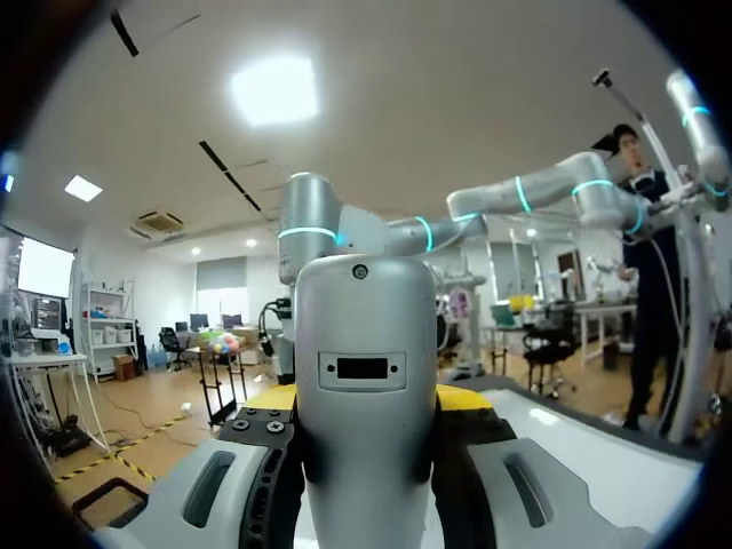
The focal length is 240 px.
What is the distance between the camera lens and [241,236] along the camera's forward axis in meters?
4.074

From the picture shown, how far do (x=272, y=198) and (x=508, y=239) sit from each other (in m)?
4.683

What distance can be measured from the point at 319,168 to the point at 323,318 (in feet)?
9.535

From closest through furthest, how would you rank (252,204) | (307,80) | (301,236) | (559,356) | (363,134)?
(301,236), (307,80), (559,356), (363,134), (252,204)

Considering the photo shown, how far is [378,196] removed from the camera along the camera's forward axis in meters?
3.401

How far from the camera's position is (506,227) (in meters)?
4.457

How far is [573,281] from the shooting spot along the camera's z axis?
3734 mm

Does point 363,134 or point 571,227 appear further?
point 571,227

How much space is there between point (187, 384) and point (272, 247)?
328.7cm

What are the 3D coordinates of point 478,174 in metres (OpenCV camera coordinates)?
(1.446, -1.472, 2.817)

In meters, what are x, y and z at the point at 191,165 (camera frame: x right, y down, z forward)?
(-1.970, -1.292, 1.869)

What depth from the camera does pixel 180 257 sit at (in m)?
4.288

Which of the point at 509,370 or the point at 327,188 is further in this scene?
the point at 509,370

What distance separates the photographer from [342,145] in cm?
220.8

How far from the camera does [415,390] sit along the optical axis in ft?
0.233

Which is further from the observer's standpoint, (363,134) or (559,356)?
(363,134)

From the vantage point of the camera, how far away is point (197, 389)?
254.0 centimetres

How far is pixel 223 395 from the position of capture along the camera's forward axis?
7.367 feet

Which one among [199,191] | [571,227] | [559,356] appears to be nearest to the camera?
[559,356]

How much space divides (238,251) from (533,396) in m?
5.487

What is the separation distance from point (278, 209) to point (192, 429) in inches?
125.66

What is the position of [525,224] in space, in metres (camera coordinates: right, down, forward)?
(3.361, -1.278, 4.423)

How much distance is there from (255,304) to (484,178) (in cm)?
482.4
